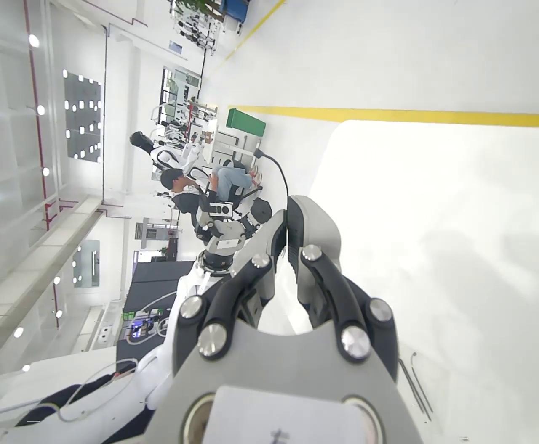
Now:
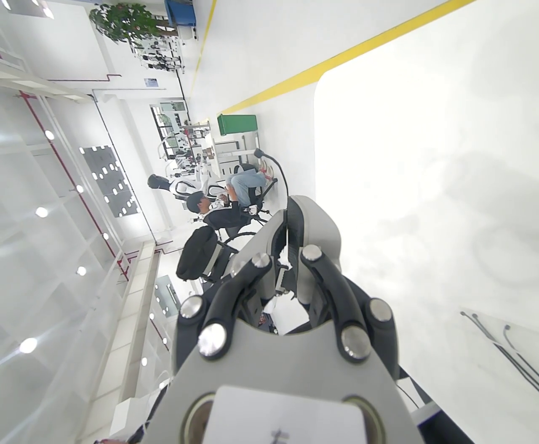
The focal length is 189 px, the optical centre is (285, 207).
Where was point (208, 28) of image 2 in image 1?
[254, 31]
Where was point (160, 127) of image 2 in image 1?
[164, 90]
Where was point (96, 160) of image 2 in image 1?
[77, 90]
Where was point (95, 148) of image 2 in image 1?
[82, 78]
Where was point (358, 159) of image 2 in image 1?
[352, 195]
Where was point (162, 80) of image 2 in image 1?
[187, 51]
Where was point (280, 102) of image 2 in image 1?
[292, 122]
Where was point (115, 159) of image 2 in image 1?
[99, 99]
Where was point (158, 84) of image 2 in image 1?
[182, 52]
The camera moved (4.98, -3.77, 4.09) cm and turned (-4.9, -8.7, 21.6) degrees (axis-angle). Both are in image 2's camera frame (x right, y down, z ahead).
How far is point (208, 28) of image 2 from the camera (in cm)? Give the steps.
Same point in image 1: (254, 31)
Lens distortion: small
Without the rotation = (254, 31) rotated by (4.9, 8.7, -21.6) degrees = (213, 27)
Shift in x = 213 − 208 = 5 px, too small to triangulate
Estimated depth ≈ 339.3 cm
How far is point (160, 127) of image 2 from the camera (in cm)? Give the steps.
Same point in image 1: (164, 90)
Lens distortion: small
Without the rotation = (164, 90) rotated by (4.9, 8.7, -21.6) degrees = (162, 126)
Shift in x = 162 − 160 = 2 px, too small to triangulate
Estimated depth ≈ 595.0 cm
